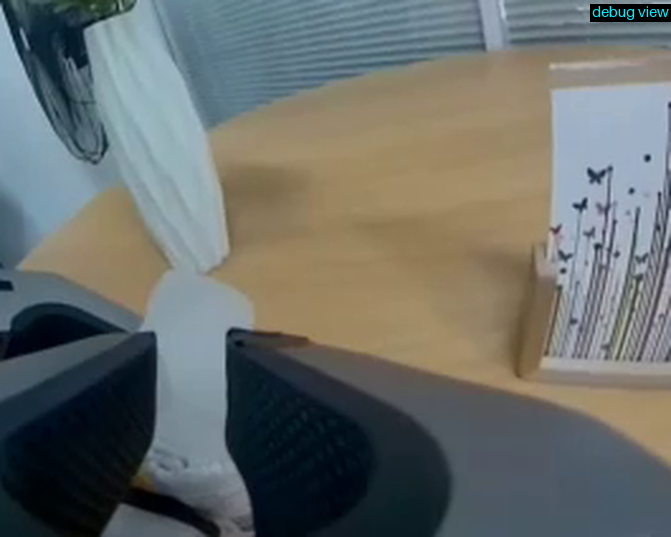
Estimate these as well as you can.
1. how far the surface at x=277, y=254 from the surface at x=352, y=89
44.4 cm
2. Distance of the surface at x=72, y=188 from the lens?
113.3 cm
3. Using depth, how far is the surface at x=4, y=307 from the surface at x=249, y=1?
104.3 cm
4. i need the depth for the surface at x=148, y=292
29.7 cm
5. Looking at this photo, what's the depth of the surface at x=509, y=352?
22.5 cm
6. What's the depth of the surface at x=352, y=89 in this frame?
64.0 cm
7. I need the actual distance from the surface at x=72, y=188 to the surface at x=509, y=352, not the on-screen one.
139.8 cm
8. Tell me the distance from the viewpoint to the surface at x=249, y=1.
85.4 cm
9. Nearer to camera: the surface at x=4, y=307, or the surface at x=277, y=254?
the surface at x=4, y=307
